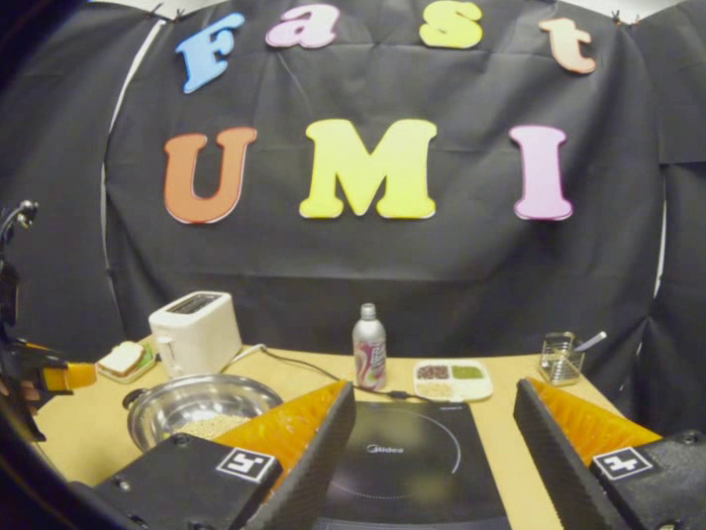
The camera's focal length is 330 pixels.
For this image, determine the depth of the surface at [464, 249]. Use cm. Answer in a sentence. The camera sees the surface at [464, 249] at a depth of 79.9 cm.
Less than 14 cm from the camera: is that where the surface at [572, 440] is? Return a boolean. True
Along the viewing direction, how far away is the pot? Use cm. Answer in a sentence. The pot has a depth from the camera of 48.0 cm.
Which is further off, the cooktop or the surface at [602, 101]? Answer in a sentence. Between the cooktop and the surface at [602, 101], the one lying at greater depth is the surface at [602, 101].
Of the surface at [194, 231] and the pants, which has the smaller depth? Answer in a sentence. I can't find the pants in this picture.
